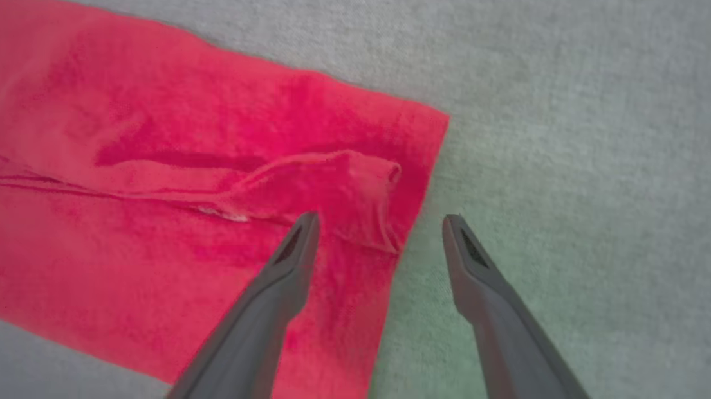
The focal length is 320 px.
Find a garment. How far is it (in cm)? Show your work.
Location: (158, 146)
Endpoints: (113, 361), (209, 45)
Size in pixels = sqrt((209 - 113)^2 + (361 - 45)^2) = 330 px
Actual size ≈ 14.9 cm
Distance from the camera = focal length * actual size / size in pixels = 320 * 14.9 / 330 = 14.4 cm
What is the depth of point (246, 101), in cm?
12.9
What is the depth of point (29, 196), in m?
0.142
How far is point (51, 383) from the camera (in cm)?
15.0
